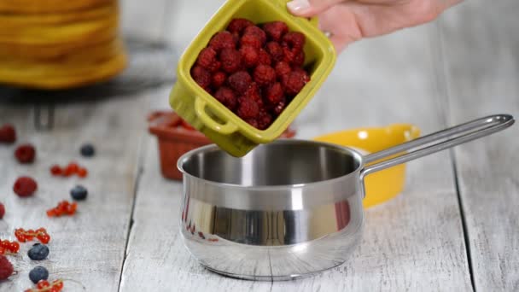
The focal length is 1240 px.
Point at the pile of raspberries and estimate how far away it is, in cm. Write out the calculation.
Position in the image: (253, 69)
Edge pixels: (191, 71), (306, 71)
Apparent span = 306 - 191 = 115 px
True span: about 8.9 cm
Depth = focal length * true span / apparent span = 1240 * 8.9 / 115 = 96.0 cm
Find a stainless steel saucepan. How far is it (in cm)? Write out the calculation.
Position in the image: (290, 201)
Edge pixels: (183, 235), (513, 122)
Apparent span = sqrt((513 - 183)^2 + (235 - 122)^2) = 349 px
True span: about 26.7 cm
Depth = focal length * true span / apparent span = 1240 * 26.7 / 349 = 94.9 cm
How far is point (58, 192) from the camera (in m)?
1.172
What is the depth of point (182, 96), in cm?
97.0
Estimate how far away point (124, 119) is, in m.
1.424
